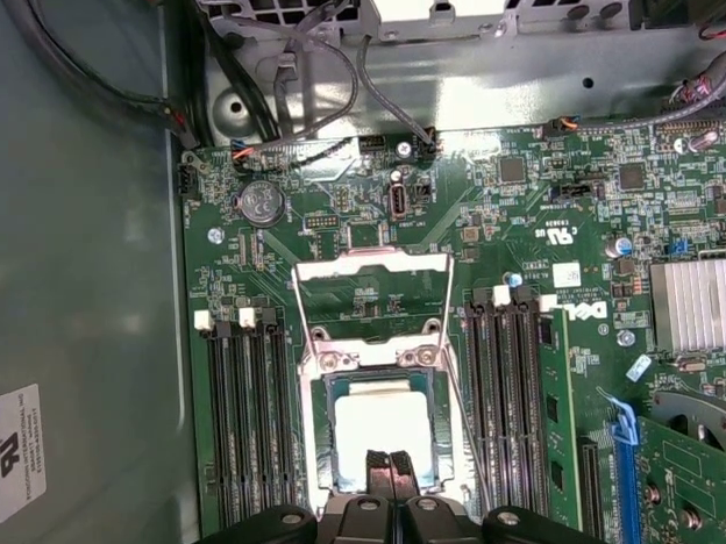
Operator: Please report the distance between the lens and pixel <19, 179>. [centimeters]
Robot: ~12.3 centimeters
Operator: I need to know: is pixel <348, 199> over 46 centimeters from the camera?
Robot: no
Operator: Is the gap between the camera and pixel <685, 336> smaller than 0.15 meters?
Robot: no
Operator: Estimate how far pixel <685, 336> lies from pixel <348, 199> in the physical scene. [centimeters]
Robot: ~17.0 centimeters
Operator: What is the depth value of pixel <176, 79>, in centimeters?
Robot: ~22.8 centimeters
